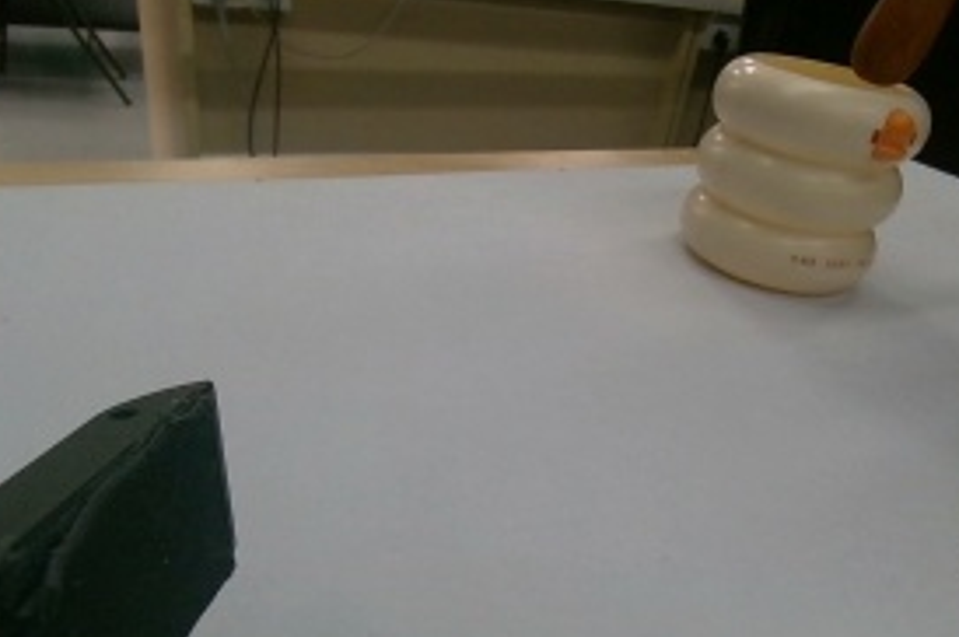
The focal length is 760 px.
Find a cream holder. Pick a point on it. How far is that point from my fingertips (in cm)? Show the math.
Where the fingertips would meet: pixel (589, 409), depth: about 11.2 cm
Cream holder: pixel (813, 141), depth: about 34.2 cm
Forward = object depth - fingertip depth = 34.2 - 11.2 = 23.0 cm
Right of the fingertips: about 12.2 cm
Down from the fingertips: about -11.7 cm
Straight-line distance = sqrt(forward^2 + right^2 + down^2) = sqrt(23.0^2 + 12.2^2 + (-11.7)^2) = 28.5 cm
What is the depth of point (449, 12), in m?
1.588
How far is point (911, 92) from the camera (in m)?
0.358
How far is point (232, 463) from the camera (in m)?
0.216
